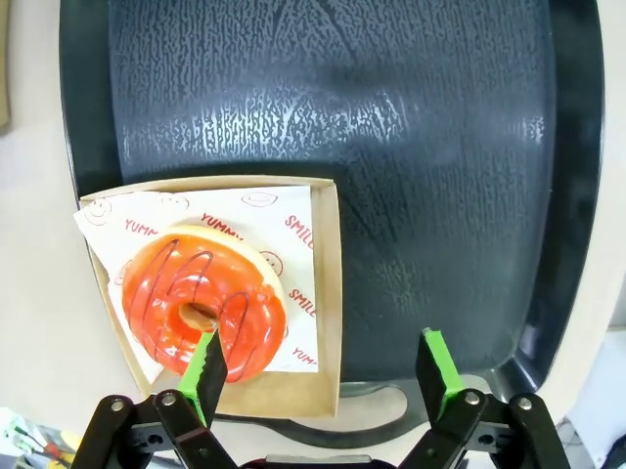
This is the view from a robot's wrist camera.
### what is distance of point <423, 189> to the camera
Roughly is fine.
It's roughly 7 in from the lens.

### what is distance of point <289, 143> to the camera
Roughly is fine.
It's roughly 7 in from the lens.

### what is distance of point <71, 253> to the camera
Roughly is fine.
It's roughly 8 in from the lens.

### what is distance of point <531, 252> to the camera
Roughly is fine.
It's roughly 8 in from the lens.

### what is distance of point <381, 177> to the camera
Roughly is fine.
It's roughly 7 in from the lens.

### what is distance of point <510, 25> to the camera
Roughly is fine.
It's roughly 6 in from the lens.

